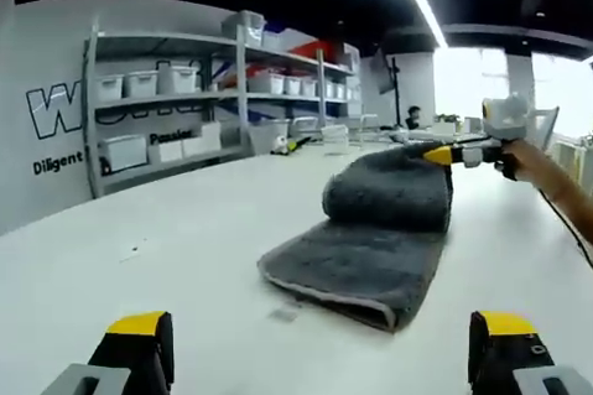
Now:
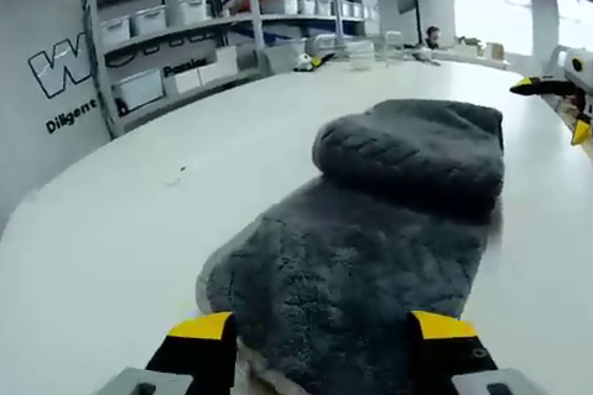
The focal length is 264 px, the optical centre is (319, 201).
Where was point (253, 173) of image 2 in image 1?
[197, 265]
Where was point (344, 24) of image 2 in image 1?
[327, 105]
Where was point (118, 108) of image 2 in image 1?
[101, 167]
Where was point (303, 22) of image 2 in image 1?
[288, 103]
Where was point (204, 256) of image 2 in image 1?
hidden
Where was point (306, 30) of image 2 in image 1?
[290, 110]
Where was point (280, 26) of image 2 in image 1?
[265, 105]
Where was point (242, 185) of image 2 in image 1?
[184, 275]
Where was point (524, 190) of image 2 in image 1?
[486, 280]
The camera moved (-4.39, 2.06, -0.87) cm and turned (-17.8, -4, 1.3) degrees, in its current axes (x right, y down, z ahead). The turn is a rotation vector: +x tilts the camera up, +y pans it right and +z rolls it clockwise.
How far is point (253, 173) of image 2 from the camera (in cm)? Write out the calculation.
In image 1: (197, 265)
Lens distortion: too large to triangulate
Depth: about 31.5 cm
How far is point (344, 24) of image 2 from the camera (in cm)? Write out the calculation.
In image 1: (327, 105)
Lens distortion: too large to triangulate
Depth: about 400.2 cm
